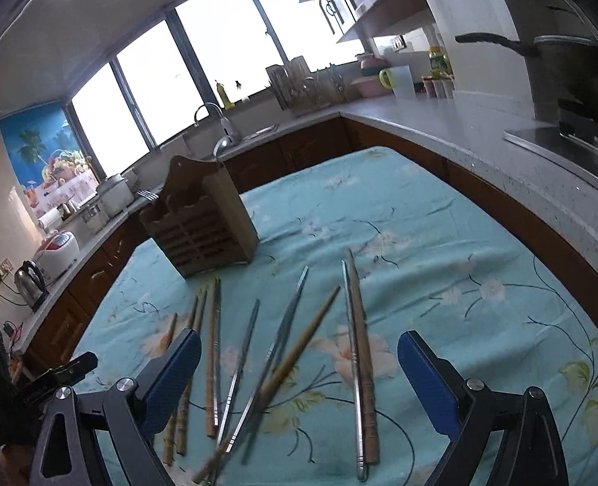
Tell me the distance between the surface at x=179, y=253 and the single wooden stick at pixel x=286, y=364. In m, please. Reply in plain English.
The distance from the surface at x=179, y=253 to the single wooden stick at pixel x=286, y=364 is 0.264 m.
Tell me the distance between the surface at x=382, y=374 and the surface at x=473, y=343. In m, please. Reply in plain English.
The distance from the surface at x=382, y=374 to the surface at x=473, y=343 is 0.076 m.
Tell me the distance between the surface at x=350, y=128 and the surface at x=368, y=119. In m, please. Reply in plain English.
The distance from the surface at x=350, y=128 to the surface at x=368, y=119 is 0.349 m.
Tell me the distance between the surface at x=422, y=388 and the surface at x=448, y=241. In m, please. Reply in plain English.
The distance from the surface at x=422, y=388 to the surface at x=448, y=241 is 0.211 m.
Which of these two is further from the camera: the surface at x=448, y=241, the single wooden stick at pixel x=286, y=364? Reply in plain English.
Of the pair the surface at x=448, y=241 and the single wooden stick at pixel x=286, y=364, the one farther out is the surface at x=448, y=241.
